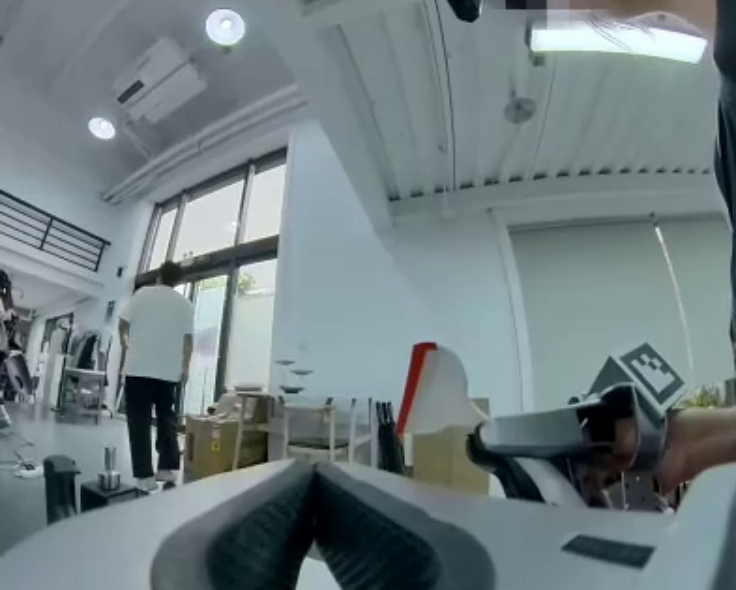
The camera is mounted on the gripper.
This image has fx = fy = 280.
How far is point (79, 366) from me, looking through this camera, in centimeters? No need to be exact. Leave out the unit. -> 300
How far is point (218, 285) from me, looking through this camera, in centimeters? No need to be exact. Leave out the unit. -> 362
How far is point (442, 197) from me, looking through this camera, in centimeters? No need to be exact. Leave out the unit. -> 269
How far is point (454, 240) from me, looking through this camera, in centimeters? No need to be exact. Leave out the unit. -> 265
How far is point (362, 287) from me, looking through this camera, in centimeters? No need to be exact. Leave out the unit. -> 271
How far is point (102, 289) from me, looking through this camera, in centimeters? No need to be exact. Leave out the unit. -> 402
